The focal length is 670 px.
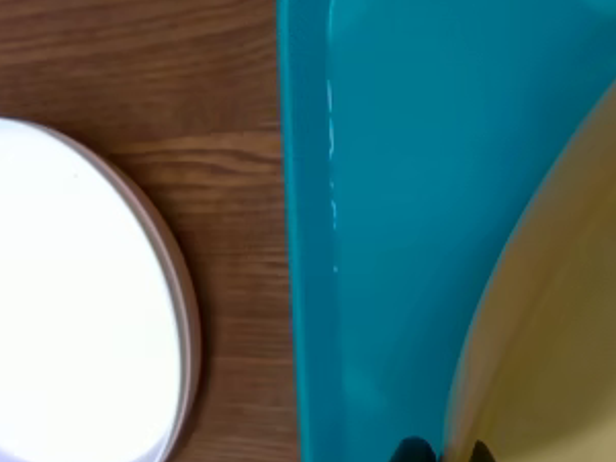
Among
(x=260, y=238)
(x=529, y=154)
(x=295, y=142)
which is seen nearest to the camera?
(x=529, y=154)

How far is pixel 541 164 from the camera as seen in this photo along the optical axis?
22.6cm

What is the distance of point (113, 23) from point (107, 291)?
118 mm

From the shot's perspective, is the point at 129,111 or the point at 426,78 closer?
the point at 426,78

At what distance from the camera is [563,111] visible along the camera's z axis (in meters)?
0.219

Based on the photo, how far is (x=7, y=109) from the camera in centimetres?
34.6

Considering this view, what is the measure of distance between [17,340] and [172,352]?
0.309 ft

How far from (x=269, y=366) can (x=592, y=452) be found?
20.9 centimetres

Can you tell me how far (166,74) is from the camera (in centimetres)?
30.0

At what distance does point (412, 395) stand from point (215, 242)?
0.351 feet

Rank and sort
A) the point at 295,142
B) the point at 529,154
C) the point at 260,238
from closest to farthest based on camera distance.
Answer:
the point at 529,154 → the point at 295,142 → the point at 260,238

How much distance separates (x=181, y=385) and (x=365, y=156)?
4.91 inches

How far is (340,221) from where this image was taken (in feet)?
0.874

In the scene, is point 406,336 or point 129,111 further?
point 129,111

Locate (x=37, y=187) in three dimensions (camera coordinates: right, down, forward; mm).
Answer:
(-119, -20, 328)

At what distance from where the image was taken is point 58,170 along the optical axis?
0.318 m

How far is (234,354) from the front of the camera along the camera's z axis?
304mm

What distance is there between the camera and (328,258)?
0.268 meters

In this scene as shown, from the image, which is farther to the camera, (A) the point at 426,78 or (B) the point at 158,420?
(B) the point at 158,420

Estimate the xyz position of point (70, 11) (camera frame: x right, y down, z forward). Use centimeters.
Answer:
(-10.2, -9.7, 32.0)

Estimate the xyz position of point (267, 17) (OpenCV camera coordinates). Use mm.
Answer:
(-15, -85, 274)

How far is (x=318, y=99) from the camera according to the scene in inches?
10.21

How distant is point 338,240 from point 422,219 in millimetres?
36
